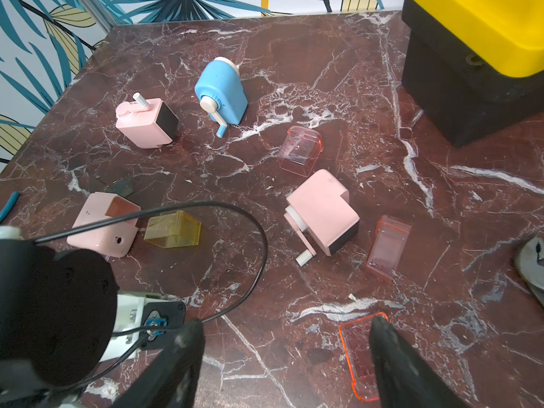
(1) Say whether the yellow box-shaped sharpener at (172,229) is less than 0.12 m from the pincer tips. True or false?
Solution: False
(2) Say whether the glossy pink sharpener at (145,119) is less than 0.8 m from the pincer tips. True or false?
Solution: True
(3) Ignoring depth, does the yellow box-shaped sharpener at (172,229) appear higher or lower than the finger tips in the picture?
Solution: Higher
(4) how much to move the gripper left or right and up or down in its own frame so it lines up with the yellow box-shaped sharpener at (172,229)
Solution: 0.151 m to the left; 0.097 m down
